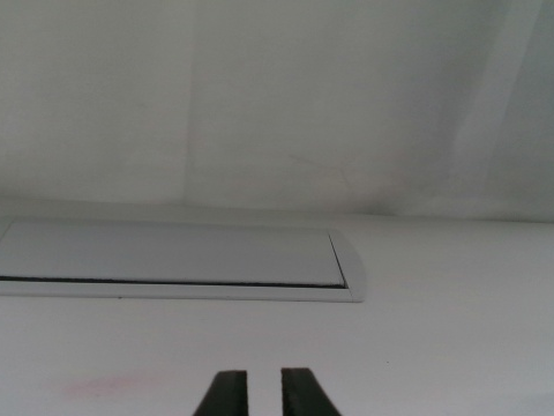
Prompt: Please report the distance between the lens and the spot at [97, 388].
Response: 32.6 centimetres

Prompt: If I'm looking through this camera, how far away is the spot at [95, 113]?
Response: 50.5 centimetres

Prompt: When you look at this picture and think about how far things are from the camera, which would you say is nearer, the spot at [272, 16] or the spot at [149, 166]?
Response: the spot at [272, 16]

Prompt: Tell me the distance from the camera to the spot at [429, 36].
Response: 48.7 centimetres

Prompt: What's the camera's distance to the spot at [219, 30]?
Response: 47.0 centimetres

